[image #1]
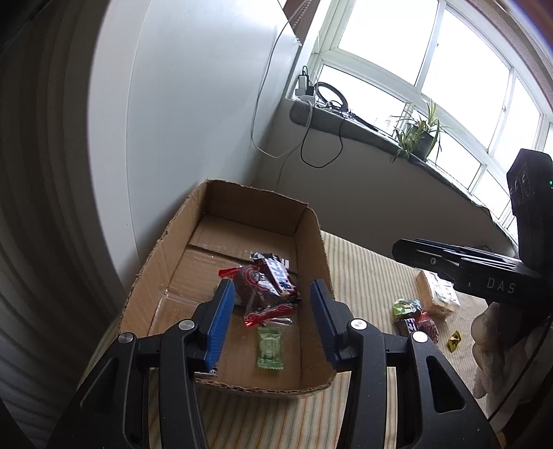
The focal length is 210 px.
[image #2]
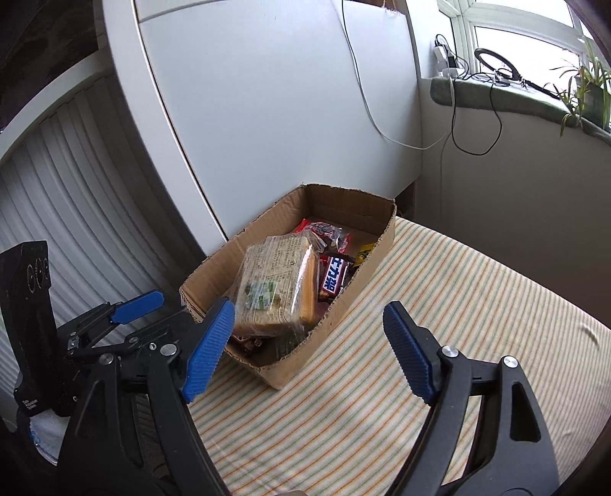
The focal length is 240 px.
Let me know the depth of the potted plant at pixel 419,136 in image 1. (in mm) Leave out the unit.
550
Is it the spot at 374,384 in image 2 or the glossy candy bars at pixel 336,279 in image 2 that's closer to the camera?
spot at 374,384 in image 2
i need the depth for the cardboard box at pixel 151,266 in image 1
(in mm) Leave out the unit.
167
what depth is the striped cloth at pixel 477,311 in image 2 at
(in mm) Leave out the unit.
206
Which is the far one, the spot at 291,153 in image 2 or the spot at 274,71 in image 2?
spot at 291,153 in image 2
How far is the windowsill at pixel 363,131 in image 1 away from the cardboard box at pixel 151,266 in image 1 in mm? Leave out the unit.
697
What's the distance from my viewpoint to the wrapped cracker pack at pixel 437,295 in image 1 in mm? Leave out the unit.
287
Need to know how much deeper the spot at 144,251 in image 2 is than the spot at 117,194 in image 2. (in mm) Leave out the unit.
72
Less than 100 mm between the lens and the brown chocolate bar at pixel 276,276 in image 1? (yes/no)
No.
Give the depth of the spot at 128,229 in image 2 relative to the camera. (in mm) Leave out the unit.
328
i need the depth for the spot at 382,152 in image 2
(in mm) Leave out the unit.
497
